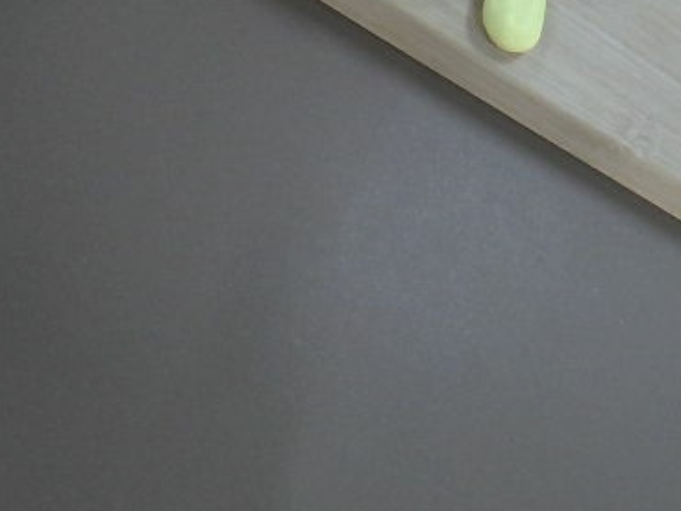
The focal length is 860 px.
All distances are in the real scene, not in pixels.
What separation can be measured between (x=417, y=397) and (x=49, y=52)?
14.5cm

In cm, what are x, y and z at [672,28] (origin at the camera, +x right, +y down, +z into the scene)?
(12.7, -8.6, 32.7)

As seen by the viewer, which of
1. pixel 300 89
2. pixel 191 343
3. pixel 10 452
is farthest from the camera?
pixel 300 89

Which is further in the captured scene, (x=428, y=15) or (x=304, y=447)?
(x=428, y=15)

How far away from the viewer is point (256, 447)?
236 mm

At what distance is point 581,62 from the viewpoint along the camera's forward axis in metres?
0.30

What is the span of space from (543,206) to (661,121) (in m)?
0.06

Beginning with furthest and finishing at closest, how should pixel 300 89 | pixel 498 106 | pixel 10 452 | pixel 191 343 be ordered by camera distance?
1. pixel 498 106
2. pixel 300 89
3. pixel 191 343
4. pixel 10 452

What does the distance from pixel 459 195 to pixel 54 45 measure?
131 millimetres

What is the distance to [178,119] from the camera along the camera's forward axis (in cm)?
26.0

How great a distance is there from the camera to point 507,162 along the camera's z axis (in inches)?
11.81

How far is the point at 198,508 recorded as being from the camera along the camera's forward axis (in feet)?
0.74

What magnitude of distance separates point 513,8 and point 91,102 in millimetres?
138

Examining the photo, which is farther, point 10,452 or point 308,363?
point 308,363

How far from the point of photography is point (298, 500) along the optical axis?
0.24m

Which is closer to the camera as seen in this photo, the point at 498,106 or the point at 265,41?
the point at 265,41

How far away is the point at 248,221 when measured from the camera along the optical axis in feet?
0.84

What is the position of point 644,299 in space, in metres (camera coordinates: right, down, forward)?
(0.110, 0.015, 0.304)

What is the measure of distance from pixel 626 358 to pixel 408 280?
8.6cm

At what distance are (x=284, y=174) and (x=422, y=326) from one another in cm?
6.3

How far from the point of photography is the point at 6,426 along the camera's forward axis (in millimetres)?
216

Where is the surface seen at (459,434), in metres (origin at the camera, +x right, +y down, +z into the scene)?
(0.037, 0.055, 0.260)

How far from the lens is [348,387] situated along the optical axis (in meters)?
0.25
